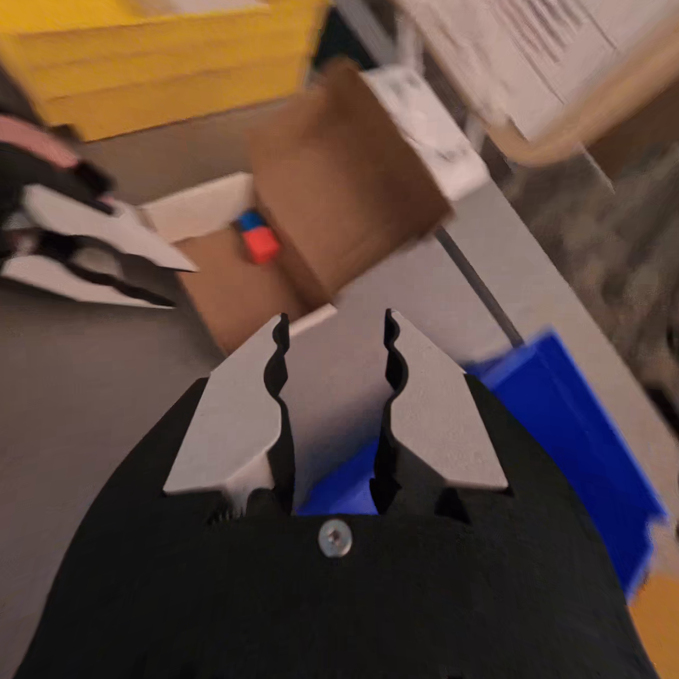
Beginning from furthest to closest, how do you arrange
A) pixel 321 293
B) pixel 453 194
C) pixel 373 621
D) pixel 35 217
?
pixel 453 194 > pixel 321 293 > pixel 35 217 > pixel 373 621

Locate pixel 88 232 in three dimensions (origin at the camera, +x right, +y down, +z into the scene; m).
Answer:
(-0.170, -0.072, 0.193)

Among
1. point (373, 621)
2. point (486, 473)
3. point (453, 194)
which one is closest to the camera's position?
point (373, 621)

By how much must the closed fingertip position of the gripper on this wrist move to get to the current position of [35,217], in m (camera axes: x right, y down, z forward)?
(-0.189, -0.063, 0.025)

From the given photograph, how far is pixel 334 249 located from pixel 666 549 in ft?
2.26

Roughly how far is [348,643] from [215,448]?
0.05 meters

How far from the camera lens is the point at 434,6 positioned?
10.99 inches

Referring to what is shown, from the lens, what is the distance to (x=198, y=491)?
0.06m

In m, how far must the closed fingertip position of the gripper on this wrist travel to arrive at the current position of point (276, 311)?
0.17

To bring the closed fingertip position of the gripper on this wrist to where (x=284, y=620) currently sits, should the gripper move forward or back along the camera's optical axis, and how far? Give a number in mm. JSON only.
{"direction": "back", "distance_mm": 112}

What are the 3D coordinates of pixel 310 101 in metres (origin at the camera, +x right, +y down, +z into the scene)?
(-0.024, -0.200, 0.239)

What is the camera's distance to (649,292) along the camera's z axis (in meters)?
1.82

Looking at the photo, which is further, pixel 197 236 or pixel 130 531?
pixel 197 236

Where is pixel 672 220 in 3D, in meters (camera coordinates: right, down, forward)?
(2.521, -0.901, 2.157)

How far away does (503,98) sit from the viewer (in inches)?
10.91

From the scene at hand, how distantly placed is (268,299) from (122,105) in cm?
22.9

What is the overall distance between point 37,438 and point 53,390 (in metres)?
0.04

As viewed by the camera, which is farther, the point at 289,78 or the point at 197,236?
the point at 289,78

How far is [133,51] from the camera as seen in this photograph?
0.794 ft

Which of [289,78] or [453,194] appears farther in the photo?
[453,194]

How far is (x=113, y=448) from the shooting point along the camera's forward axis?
0.24 meters

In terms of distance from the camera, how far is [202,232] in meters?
0.30

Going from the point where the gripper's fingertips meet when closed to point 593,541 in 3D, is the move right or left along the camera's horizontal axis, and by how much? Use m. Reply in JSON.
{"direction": "right", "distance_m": 0.049}

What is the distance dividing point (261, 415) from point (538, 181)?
229.9 cm

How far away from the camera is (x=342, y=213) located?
0.27 m

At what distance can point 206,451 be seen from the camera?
0.07 meters

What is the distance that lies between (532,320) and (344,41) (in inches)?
20.41
